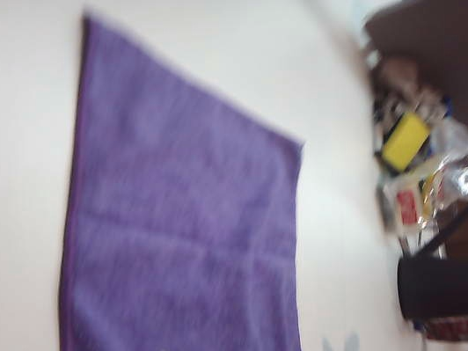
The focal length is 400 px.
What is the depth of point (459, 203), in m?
0.884
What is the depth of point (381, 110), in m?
0.871
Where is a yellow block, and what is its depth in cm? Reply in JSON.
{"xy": [405, 140], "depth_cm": 83.0}
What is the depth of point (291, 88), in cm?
52.8
